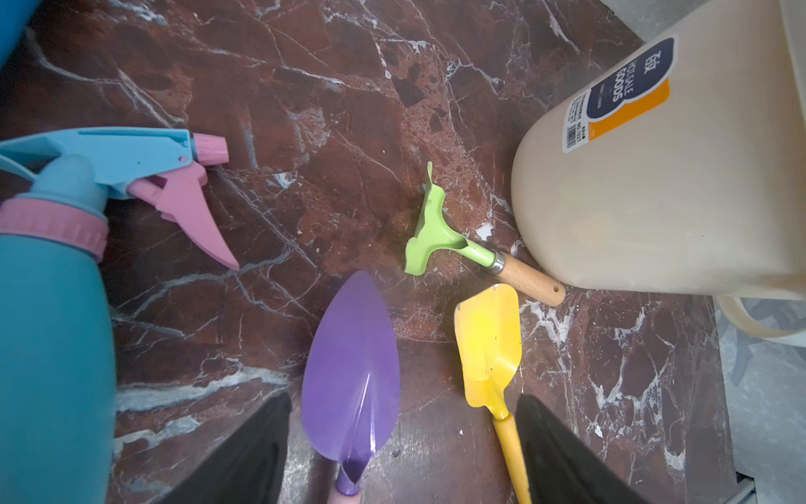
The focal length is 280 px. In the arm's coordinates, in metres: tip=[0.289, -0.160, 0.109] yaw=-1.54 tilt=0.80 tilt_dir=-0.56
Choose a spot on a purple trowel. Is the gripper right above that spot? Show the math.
Purple trowel: at (349, 370)
Going straight down, the gripper lands at: (336, 366)
Gap right in the image: about 0.007 m
Gap up in the image: about -0.002 m
Image right, in the arm's axes = (cos(yaw), sin(yaw)) = (cos(-1.54), sin(-1.54)) = (0.031, -1.000)
Image up, in the arm's axes = (-sin(yaw), cos(yaw)) = (1.000, 0.031)
Move = gap right * image right + gap up * image up = 0.007 * (0.031, -1.000) + (-0.002) * (1.000, 0.031) = (-0.002, -0.007) m
Target = tip + move = (0.289, -0.160) + (-0.002, -0.007) = (0.287, -0.167) m
Distance to move = sqrt((-0.002)^2 + (-0.007)^2) = 0.007 m
Lined up (within 0.02 m)? 0.007 < 0.02, so yes
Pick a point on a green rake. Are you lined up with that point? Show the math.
Green rake: at (432, 226)
Going straight down, the gripper lands at: (336, 366)
Gap right in the image: about 0.076 m
Gap up in the image: about 0.087 m
Image right, in the arm's axes = (cos(yaw), sin(yaw)) = (cos(-1.54), sin(-1.54)) = (0.031, -1.000)
Image up, in the arm's axes = (-sin(yaw), cos(yaw)) = (1.000, 0.031)
Move = gap right * image right + gap up * image up = 0.076 * (0.031, -1.000) + 0.087 * (1.000, 0.031) = (0.089, -0.073) m
Target = tip + move = (0.289, -0.160) + (0.089, -0.073) = (0.378, -0.233) m
Distance to move = sqrt(0.089^2 + (-0.073)^2) = 0.115 m
Lined up (within 0.02 m)? 0.115 >= 0.02, so no
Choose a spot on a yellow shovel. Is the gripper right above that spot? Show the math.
Yellow shovel: at (488, 340)
Going straight down, the gripper lands at: (336, 366)
Gap right in the image: about 0.134 m
Gap up in the image: about 0.004 m
Image right, in the arm's axes = (cos(yaw), sin(yaw)) = (cos(-1.54), sin(-1.54)) = (0.031, -1.000)
Image up, in the arm's axes = (-sin(yaw), cos(yaw)) = (1.000, 0.031)
Move = gap right * image right + gap up * image up = 0.134 * (0.031, -1.000) + 0.004 * (1.000, 0.031) = (0.008, -0.134) m
Target = tip + move = (0.289, -0.160) + (0.008, -0.134) = (0.297, -0.294) m
Distance to move = sqrt(0.008^2 + (-0.134)^2) = 0.134 m
Lined up (within 0.02 m)? 0.134 >= 0.02, so no
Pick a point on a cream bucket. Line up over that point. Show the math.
Cream bucket: at (654, 205)
Going straight down, the gripper lands at: (336, 366)
Gap right in the image: about 0.164 m
Gap up in the image: about 0.087 m
Image right, in the arm's axes = (cos(yaw), sin(yaw)) = (cos(-1.54), sin(-1.54)) = (0.031, -1.000)
Image up, in the arm's axes = (-sin(yaw), cos(yaw)) = (1.000, 0.031)
Move = gap right * image right + gap up * image up = 0.164 * (0.031, -1.000) + 0.087 * (1.000, 0.031) = (0.092, -0.161) m
Target = tip + move = (0.289, -0.160) + (0.092, -0.161) = (0.381, -0.321) m
Distance to move = sqrt(0.092^2 + (-0.161)^2) = 0.185 m
Lined up to begin with (within 0.02 m)? 0.185 >= 0.02, so no
